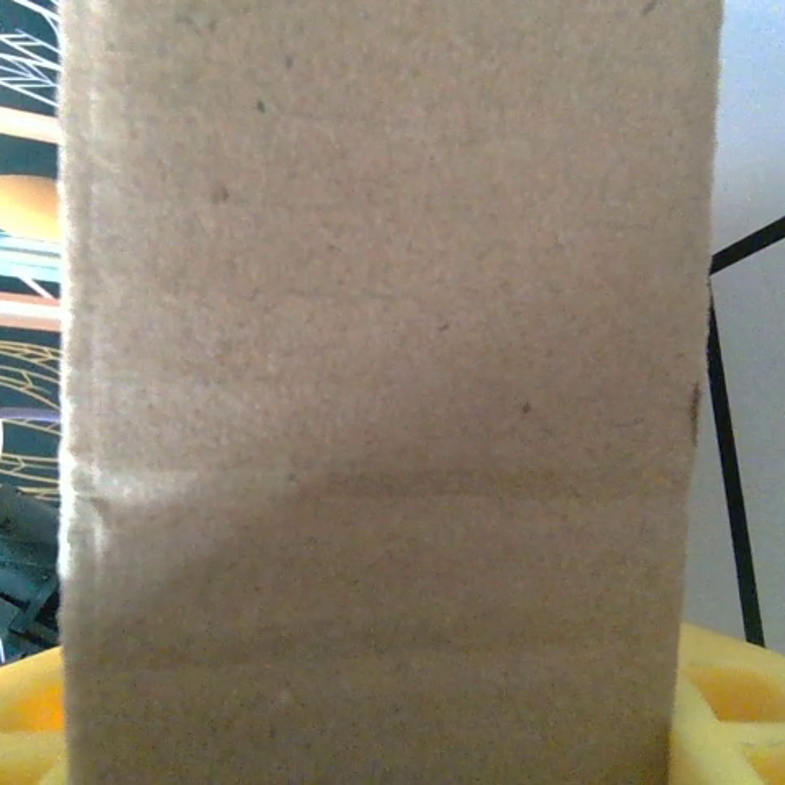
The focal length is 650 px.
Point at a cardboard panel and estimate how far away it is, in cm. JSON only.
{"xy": [386, 327], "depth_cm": 5.2}
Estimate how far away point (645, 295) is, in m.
0.054
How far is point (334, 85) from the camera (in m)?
0.050
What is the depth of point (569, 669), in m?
0.056
